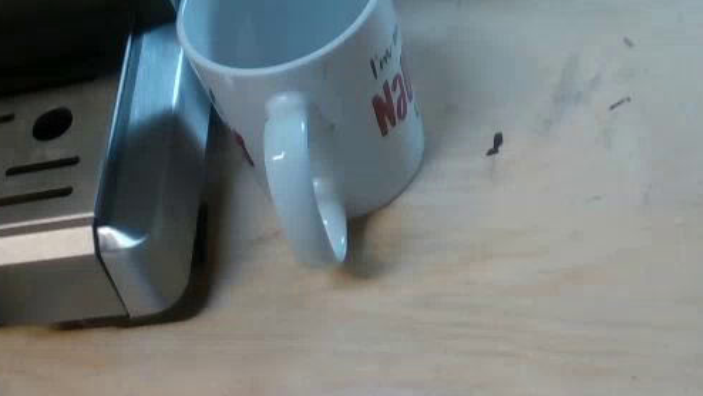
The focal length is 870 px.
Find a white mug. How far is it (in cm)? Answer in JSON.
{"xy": [303, 71], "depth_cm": 30.7}
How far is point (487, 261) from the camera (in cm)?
35.6
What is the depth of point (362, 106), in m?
0.331
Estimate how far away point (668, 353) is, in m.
0.317
